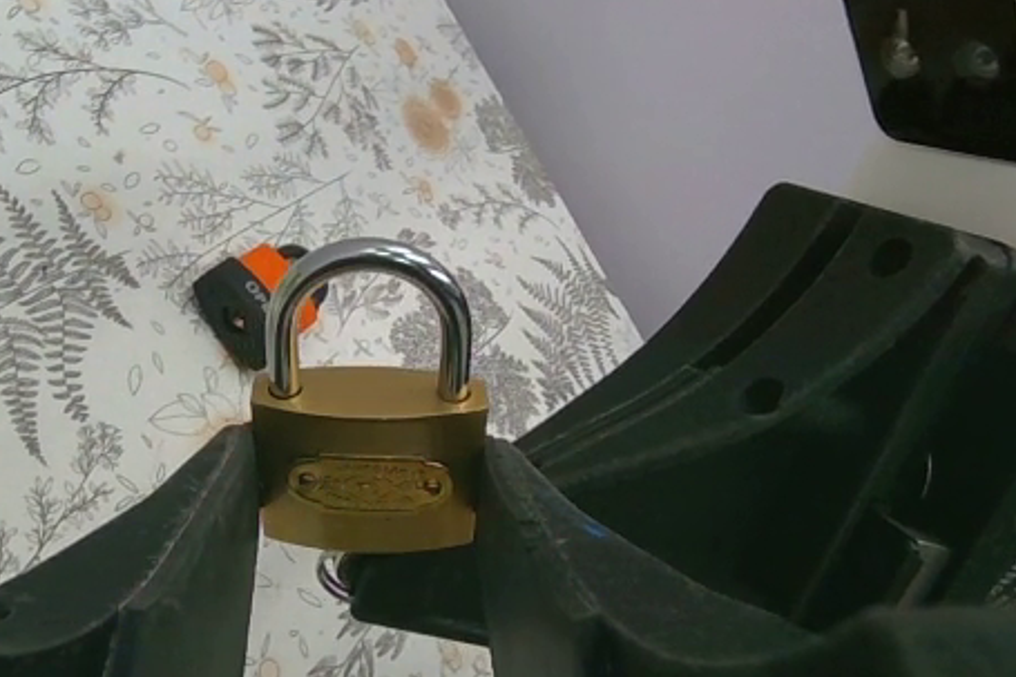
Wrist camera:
the orange-and-black padlock near 233,291/the brass padlock near 367,452 farther from lens = orange-and-black padlock
the brass padlock near 367,452 grip opening (m) = 0.036
